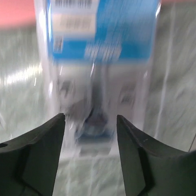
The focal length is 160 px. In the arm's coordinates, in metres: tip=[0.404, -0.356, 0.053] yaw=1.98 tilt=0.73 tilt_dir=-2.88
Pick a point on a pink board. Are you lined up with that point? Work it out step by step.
Pink board: at (0, 12)
Spot straight below the gripper: (88, 109)
Error right in the image ≈ -0.072 m
Error up in the image ≈ 0.089 m
Image right, in the arm's axes = (cos(yaw), sin(yaw)) = (cos(1.98), sin(1.98)) = (-0.398, 0.917)
Image up, in the arm's axes = (-sin(yaw), cos(yaw)) = (-0.917, -0.398)
Move = error right × image right + error up × image up = -0.072 × (-0.398, 0.917) + 0.089 × (-0.917, -0.398) = (-0.053, -0.101) m
Goal = tip + move = (0.404, -0.356) + (-0.053, -0.101) = (0.351, -0.457) m
Length of the move = √((-0.053)² + (-0.101)²) = 0.114 m
Lined up (within 0.02 m)? 0.114 ≥ 0.02, so no
